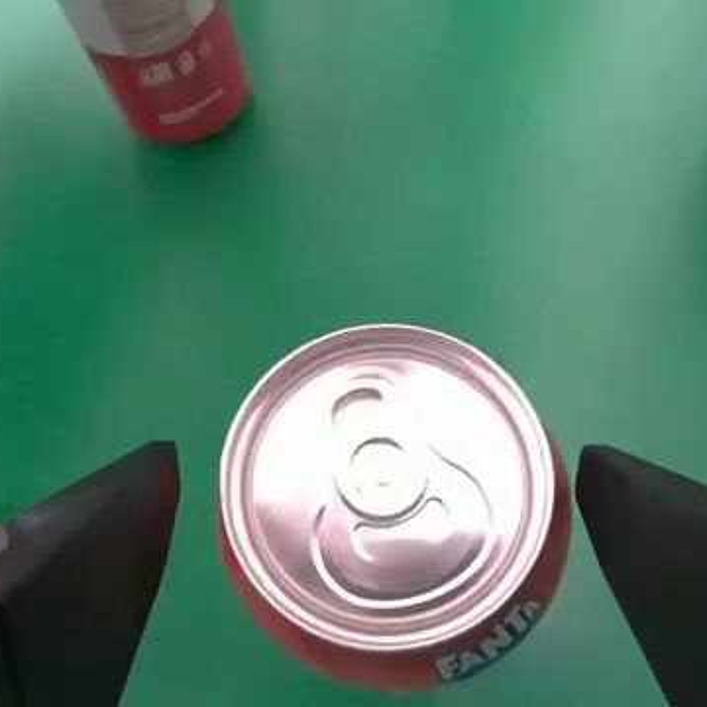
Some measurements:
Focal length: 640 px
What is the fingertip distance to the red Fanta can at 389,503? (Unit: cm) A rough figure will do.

1

